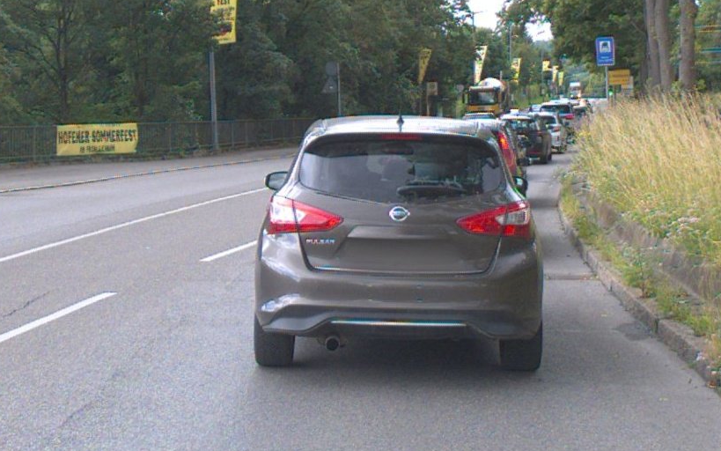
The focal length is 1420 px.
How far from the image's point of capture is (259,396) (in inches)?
314

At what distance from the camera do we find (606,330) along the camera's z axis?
1059cm

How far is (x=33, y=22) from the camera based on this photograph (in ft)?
155

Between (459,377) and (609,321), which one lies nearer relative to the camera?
(459,377)

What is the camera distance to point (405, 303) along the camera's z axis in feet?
26.7

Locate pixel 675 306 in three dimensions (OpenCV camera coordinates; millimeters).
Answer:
(2280, 555, 10438)

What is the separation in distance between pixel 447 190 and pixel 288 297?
110cm

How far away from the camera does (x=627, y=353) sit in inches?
381

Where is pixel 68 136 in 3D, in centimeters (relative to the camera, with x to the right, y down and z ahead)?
(-908, -264, 4380)

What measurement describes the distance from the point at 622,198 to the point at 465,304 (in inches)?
361

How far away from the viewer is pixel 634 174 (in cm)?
1725

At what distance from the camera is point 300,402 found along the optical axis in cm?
787

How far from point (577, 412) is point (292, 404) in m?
1.53

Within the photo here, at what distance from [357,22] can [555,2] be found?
1552 cm

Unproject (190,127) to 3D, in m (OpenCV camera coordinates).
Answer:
(-6.06, -3.33, 50.36)

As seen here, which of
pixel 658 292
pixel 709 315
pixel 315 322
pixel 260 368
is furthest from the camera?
pixel 658 292

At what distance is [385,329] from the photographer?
26.8 ft

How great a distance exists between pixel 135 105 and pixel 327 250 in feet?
159

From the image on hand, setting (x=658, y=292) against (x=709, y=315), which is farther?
(x=658, y=292)

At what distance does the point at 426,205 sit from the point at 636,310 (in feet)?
13.4

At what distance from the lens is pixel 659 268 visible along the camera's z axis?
12.2 metres

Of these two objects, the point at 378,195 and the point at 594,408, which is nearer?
the point at 594,408

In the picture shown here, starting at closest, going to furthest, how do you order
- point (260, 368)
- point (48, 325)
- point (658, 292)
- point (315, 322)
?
point (315, 322) → point (260, 368) → point (48, 325) → point (658, 292)
